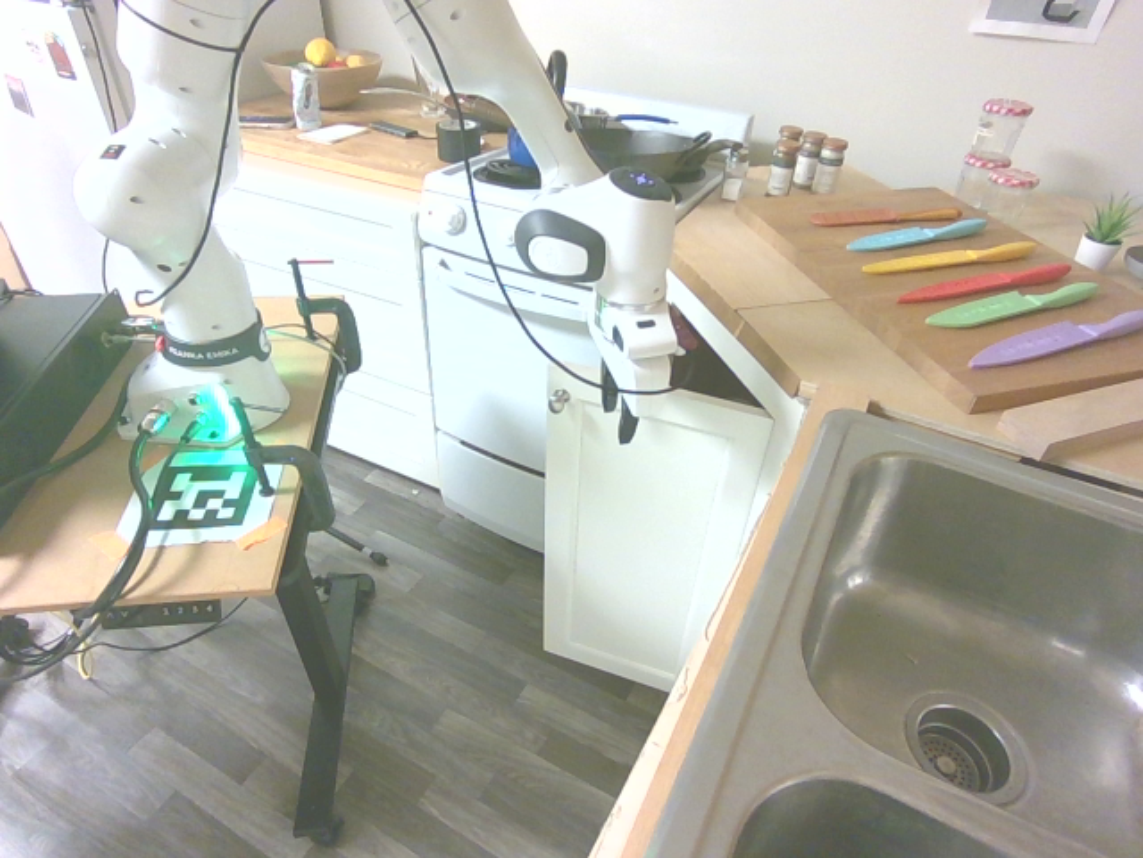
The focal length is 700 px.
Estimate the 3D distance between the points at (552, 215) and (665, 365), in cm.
20.8
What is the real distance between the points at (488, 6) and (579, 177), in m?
0.21
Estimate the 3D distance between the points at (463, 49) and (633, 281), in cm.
28.5
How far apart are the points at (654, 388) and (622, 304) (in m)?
0.10
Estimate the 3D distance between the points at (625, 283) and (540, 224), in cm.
11.4
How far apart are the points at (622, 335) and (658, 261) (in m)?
0.09
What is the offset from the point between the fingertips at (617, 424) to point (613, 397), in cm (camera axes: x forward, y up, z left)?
1.2, 3.8, 0.4
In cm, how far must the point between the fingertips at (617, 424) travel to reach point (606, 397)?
4.1
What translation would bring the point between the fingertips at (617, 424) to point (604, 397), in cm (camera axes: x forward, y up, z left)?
0.8, 3.8, 1.7
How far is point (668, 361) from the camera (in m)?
0.81
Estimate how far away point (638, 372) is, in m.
0.80
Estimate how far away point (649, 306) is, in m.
0.81
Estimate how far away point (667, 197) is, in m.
0.74
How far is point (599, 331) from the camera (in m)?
0.93
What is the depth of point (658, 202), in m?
0.73
